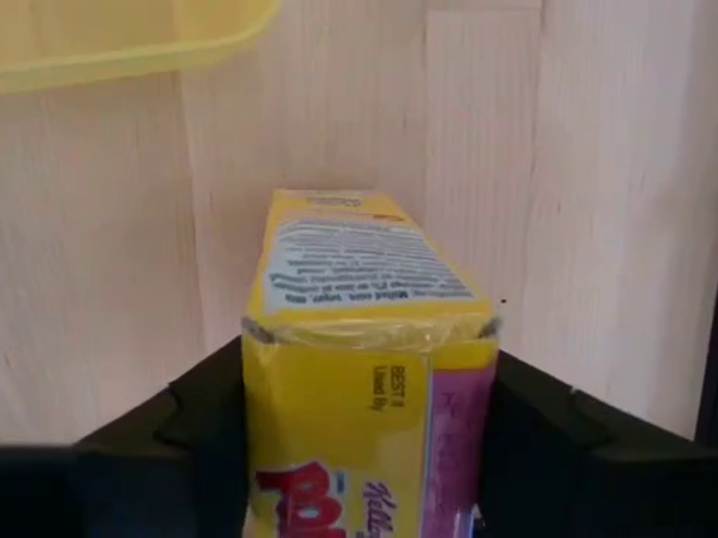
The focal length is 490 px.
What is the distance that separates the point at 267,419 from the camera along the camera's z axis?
0.245 feet

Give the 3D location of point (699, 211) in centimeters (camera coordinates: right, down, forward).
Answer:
(15.3, -2.6, 23.4)

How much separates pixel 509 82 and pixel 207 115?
120 millimetres

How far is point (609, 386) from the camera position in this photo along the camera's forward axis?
247 millimetres

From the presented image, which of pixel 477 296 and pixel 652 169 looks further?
pixel 652 169

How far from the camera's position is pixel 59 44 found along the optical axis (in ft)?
0.523

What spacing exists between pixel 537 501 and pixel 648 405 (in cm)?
22.1

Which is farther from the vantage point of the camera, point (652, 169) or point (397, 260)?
point (652, 169)

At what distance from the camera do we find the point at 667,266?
23.7cm

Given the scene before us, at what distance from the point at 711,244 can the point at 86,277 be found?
27.5 centimetres

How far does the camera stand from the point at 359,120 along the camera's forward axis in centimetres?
19.0

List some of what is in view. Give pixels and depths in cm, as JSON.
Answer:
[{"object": "small yellow cardboard carton", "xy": [359, 351], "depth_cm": 7.3}]

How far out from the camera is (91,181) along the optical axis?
17.2 centimetres

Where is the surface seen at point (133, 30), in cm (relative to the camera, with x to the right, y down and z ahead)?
(-8.0, -8.5, 16.4)

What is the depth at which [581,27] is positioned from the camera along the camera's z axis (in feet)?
0.661

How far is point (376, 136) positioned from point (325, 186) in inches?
1.09

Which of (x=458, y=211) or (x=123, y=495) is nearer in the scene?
(x=123, y=495)

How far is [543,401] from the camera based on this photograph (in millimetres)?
73
